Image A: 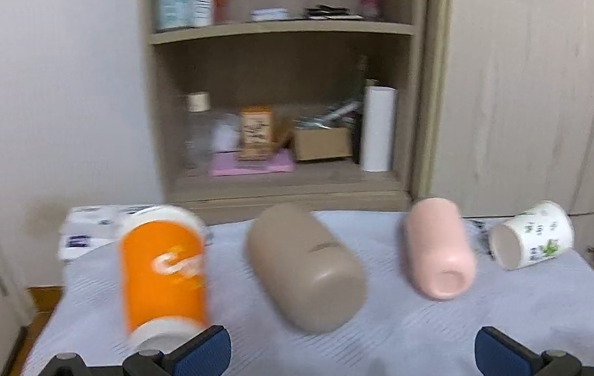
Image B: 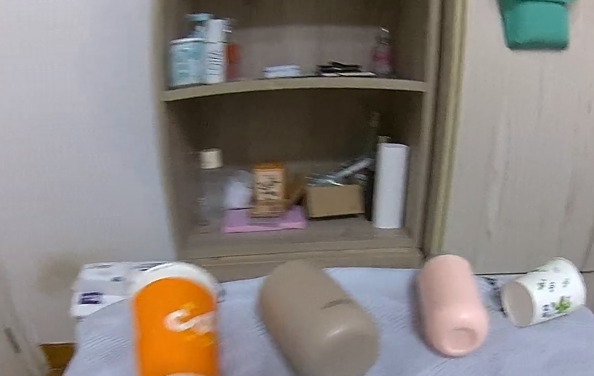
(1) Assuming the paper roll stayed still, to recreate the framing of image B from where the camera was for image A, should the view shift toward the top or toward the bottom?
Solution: toward the top
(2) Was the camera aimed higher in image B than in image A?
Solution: yes
